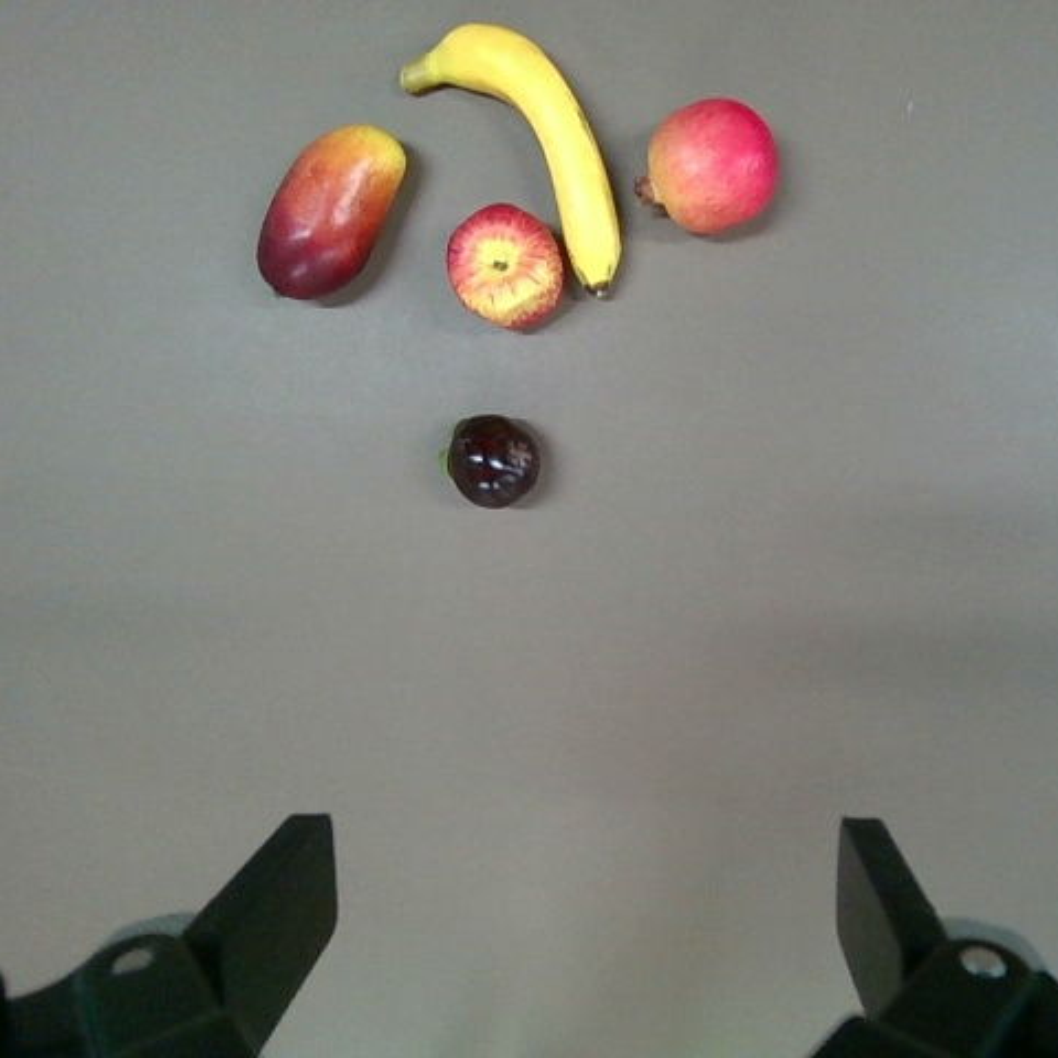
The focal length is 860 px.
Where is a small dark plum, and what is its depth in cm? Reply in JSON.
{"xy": [492, 457], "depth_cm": 54.6}
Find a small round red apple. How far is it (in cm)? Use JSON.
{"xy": [503, 252], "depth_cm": 51.2}
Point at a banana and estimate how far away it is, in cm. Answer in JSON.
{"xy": [488, 60], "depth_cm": 52.5}
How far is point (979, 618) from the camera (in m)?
0.593
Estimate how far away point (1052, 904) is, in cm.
62.2
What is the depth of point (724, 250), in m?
0.567
